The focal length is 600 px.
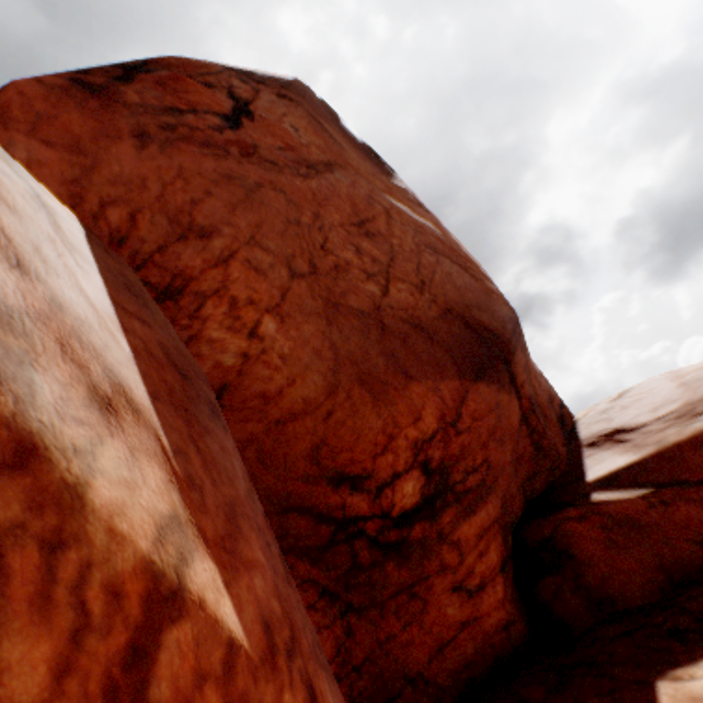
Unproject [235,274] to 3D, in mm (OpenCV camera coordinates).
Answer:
(-1459, -930, 7416)

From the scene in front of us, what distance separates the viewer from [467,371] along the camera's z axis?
31.1 ft

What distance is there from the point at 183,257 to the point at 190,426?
13.1 feet

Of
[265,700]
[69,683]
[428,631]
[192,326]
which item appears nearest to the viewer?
[69,683]

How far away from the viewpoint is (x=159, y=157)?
312 inches

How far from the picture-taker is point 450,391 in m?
8.98

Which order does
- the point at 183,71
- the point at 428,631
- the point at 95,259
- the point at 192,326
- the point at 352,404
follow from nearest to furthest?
1. the point at 95,259
2. the point at 192,326
3. the point at 352,404
4. the point at 428,631
5. the point at 183,71

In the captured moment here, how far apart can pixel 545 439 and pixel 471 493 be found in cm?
336

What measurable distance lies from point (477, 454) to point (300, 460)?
278 centimetres

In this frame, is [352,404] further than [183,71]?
No

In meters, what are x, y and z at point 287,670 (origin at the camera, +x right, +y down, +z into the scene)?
(-0.35, 1.71, 3.03)

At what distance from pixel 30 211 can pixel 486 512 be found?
7.42 meters

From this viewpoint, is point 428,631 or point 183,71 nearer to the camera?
point 428,631

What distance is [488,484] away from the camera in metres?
9.01

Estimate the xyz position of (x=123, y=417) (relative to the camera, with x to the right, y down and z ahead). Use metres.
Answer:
(-1.08, 0.32, 2.73)

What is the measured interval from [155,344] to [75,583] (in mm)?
2434

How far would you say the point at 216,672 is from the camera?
7.75 feet

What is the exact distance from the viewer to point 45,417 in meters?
2.01

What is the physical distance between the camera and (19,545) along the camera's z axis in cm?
168

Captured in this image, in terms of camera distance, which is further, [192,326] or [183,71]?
[183,71]

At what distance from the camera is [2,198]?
9.11 ft

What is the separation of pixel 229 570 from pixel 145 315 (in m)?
2.09

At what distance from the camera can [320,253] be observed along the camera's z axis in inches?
355
